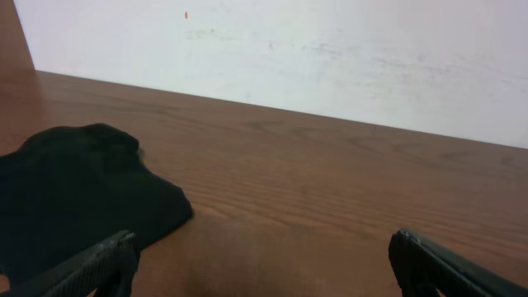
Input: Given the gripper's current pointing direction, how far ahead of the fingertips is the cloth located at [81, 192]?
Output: Looks like 14.2 cm.
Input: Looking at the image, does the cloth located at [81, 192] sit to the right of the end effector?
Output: Nope
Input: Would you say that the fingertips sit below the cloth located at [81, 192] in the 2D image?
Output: Yep.
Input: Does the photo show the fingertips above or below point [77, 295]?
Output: In the photo, the fingertips are above point [77, 295].
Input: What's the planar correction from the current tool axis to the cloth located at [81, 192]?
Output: The gripper should go 17.9 cm left and 8.0 cm down.
